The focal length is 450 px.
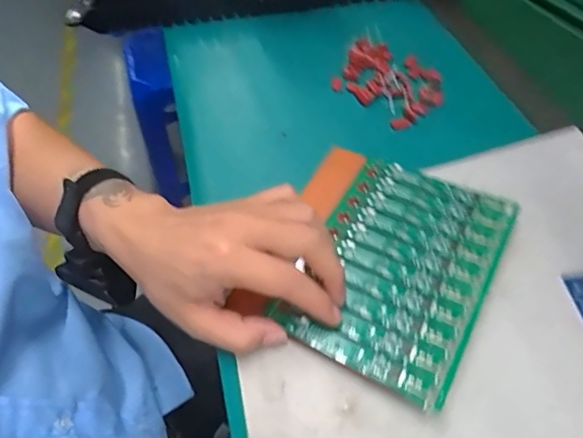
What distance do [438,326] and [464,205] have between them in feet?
0.327

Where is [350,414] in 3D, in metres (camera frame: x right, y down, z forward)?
(0.035, 0.117, 0.271)

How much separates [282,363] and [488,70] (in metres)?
0.360

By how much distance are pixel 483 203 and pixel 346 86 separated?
18.1 cm

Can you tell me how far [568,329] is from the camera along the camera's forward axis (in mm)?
290

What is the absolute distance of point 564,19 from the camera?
490 mm

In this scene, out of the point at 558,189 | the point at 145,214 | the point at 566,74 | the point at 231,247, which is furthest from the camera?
the point at 566,74

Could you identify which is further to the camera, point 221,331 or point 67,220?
point 67,220

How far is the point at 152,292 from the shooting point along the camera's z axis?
0.956 ft

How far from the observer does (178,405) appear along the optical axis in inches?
18.09

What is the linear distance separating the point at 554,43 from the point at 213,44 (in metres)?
0.384

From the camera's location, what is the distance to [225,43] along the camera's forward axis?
502mm

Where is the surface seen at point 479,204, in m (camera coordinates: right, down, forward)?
(0.139, -0.011, 0.335)

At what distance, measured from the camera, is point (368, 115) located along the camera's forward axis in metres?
0.422

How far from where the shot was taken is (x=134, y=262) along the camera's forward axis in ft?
0.979

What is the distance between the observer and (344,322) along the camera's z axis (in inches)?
11.40

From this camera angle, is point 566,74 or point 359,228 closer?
point 359,228

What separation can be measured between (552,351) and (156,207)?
28.2 cm

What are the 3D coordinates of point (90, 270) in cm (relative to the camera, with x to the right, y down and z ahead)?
(-15.7, 4.0, 35.4)

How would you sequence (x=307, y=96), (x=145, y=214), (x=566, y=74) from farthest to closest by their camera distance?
(x=566, y=74) → (x=307, y=96) → (x=145, y=214)

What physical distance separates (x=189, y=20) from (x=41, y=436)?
0.444m

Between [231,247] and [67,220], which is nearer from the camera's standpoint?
[231,247]

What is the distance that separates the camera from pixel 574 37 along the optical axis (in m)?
0.487
